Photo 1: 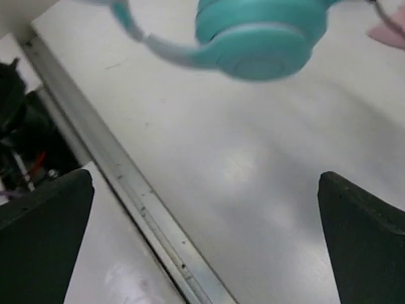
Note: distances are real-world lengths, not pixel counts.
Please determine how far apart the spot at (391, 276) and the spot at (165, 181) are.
41.4 centimeters
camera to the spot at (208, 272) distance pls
42.2 centimeters
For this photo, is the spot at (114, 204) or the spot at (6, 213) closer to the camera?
The spot at (6, 213)
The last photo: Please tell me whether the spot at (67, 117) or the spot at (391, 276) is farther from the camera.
The spot at (67, 117)
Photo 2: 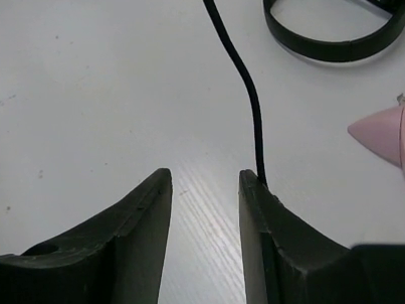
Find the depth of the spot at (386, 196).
29.8 centimeters
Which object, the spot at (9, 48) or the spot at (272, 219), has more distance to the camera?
The spot at (9, 48)
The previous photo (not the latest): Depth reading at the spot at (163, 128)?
53.0 centimeters
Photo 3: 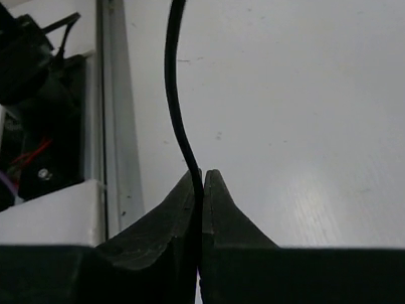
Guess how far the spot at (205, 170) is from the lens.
36.3 centimeters
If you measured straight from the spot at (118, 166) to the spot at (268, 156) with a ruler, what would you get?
16.1 centimeters
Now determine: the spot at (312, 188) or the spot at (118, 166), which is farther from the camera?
The spot at (118, 166)
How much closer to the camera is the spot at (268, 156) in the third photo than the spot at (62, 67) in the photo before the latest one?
9.7 centimeters
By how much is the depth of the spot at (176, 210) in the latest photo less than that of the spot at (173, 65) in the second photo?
31.2 centimeters
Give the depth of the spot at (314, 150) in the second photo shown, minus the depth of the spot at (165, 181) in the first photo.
-16.1 centimeters
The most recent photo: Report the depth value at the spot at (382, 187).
30.3 centimeters
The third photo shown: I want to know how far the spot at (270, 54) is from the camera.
42.1 centimeters
